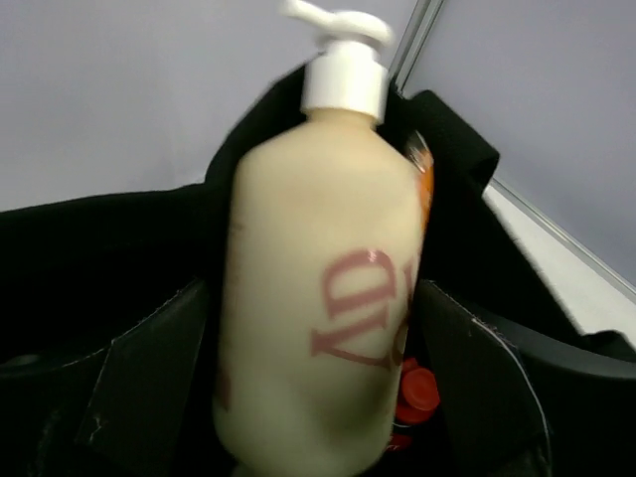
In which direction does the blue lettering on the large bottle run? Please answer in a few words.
The lettering is red, not blue.

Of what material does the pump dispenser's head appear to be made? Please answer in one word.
Plastic

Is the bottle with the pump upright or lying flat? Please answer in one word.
Upright

How far back from the lens is pixel x=254, y=312? (in centimetres) Round it.
The camera is 12 cm from pixel x=254, y=312.

